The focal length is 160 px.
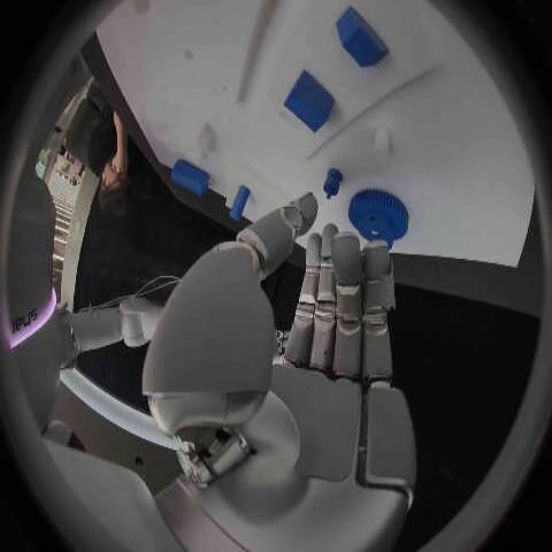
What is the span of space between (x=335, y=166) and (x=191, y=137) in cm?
15.2

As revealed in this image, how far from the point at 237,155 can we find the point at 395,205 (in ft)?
0.522

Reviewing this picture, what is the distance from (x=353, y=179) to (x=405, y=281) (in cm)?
25.1

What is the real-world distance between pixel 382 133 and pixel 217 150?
162mm

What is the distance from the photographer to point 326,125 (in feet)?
0.258

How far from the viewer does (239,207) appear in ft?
0.604

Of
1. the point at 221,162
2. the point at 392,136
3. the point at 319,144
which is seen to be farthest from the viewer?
the point at 221,162

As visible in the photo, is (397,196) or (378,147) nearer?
(378,147)

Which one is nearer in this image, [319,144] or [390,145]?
[390,145]

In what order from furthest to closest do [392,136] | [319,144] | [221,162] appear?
1. [221,162]
2. [319,144]
3. [392,136]

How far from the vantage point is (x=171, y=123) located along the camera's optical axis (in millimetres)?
111

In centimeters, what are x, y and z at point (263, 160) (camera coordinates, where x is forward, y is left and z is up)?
(14.1, 1.4, 9.3)

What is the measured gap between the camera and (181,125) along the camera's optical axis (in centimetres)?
11.4

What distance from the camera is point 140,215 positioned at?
78.2 cm

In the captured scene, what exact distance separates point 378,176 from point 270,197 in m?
0.142

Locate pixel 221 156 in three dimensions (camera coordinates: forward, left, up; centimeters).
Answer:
(16.1, 6.9, 11.5)

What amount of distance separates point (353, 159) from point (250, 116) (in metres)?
0.083

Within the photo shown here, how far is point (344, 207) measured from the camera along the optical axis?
0.156 metres

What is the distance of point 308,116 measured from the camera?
0.061 metres

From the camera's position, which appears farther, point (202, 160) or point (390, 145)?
point (202, 160)

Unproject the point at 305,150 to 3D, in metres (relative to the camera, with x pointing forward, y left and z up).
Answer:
(0.108, -0.021, 0.080)

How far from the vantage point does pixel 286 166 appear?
5.35 inches

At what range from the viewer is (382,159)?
0.082 m
